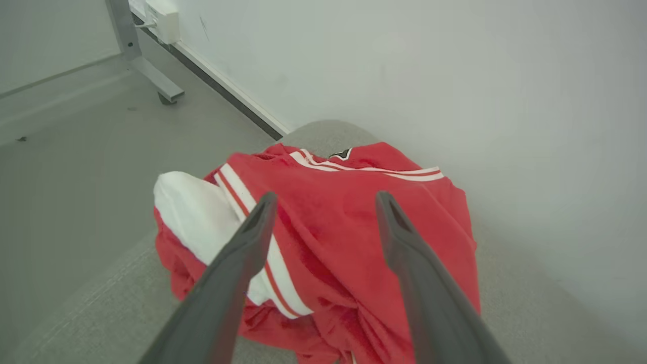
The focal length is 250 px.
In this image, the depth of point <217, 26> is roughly 53.4 cm.
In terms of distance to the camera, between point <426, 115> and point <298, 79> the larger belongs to point <298, 79>.
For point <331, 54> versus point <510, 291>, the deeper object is point <331, 54>.
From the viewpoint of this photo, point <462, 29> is 34.5 cm away.
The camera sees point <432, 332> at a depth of 5.8 cm.
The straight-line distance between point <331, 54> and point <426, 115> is 20.8 cm.
